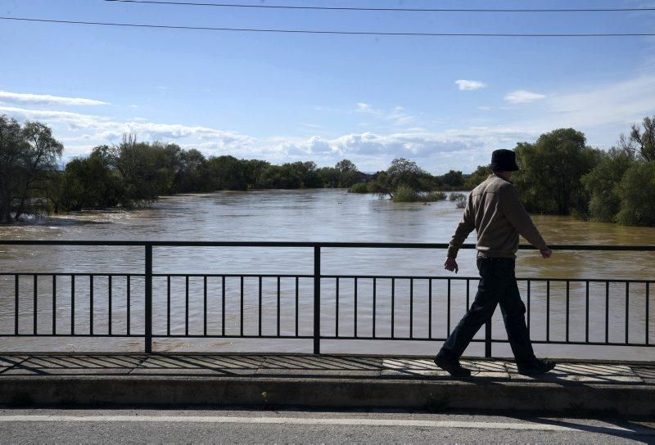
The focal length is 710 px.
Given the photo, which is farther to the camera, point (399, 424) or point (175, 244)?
point (175, 244)

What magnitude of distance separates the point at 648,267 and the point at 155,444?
22.6m

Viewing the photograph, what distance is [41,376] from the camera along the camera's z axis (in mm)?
5828

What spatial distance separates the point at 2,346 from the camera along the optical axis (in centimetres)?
1080

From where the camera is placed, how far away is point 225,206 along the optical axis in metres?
75.8

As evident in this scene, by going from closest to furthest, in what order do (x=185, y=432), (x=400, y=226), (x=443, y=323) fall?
(x=185, y=432) → (x=443, y=323) → (x=400, y=226)

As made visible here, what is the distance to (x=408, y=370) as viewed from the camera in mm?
6078

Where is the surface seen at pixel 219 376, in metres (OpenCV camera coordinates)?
(-0.90, 1.29, 5.90)

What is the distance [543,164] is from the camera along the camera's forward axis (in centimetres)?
6188

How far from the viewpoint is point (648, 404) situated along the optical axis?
552 cm

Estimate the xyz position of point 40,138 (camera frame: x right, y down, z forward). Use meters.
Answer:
(-19.91, -5.82, 49.00)

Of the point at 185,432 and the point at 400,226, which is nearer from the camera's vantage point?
the point at 185,432

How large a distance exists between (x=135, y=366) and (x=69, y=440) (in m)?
1.35

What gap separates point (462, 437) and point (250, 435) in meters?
1.48

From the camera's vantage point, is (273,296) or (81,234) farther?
(81,234)

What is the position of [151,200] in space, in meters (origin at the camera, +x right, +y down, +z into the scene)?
(-18.56, -2.37, 74.31)

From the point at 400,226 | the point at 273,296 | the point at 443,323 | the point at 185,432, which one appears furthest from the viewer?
the point at 400,226

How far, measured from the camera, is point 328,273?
21969 mm

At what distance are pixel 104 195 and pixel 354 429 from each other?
220ft

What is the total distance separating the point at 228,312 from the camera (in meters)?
14.8

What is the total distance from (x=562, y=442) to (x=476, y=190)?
89.0 inches

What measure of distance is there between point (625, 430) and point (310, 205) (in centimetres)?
7199

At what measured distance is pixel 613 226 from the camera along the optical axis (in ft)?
159
